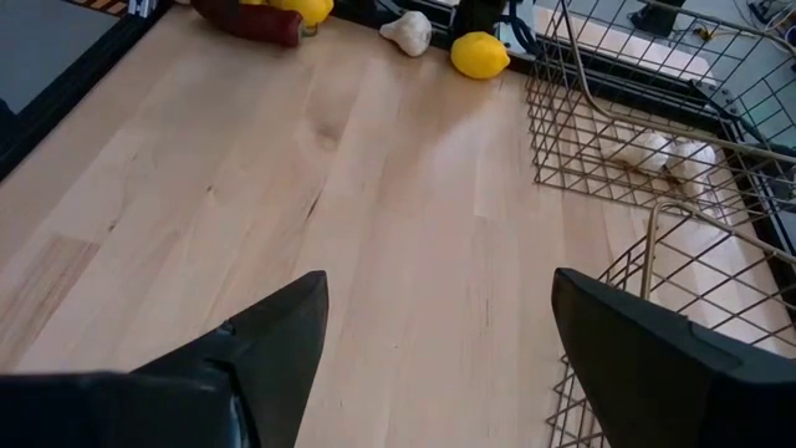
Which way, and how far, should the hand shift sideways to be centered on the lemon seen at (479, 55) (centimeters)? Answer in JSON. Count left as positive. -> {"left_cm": -8.6}
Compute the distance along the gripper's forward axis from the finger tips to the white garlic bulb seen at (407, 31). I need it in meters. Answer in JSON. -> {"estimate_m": 0.436}
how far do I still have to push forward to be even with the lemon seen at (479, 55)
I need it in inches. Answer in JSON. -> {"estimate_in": 16.5}
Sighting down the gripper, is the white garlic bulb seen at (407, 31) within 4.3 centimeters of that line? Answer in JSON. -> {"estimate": false}
